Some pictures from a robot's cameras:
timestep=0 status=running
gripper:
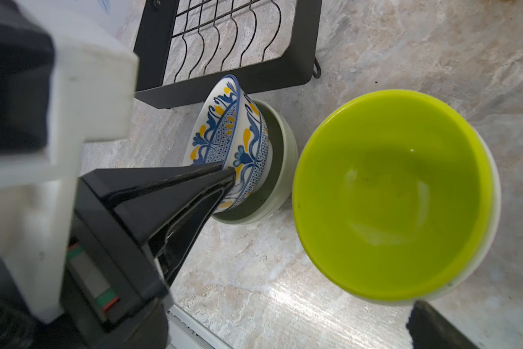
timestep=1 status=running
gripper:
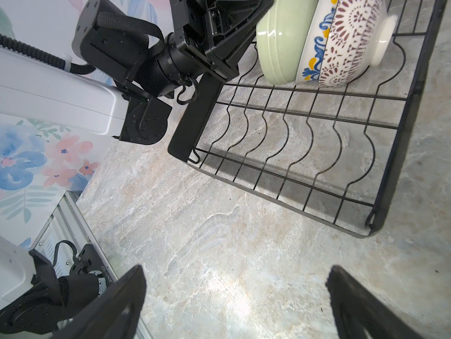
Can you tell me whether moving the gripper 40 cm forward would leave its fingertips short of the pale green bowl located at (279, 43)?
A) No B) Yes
A)
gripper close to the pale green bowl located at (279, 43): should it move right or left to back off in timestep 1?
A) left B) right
A)
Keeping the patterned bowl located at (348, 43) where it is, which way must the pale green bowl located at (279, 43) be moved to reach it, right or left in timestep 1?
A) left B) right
B)
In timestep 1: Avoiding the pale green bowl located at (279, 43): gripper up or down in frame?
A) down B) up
A)
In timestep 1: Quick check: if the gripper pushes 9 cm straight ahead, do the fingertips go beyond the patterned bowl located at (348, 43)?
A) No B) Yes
A)
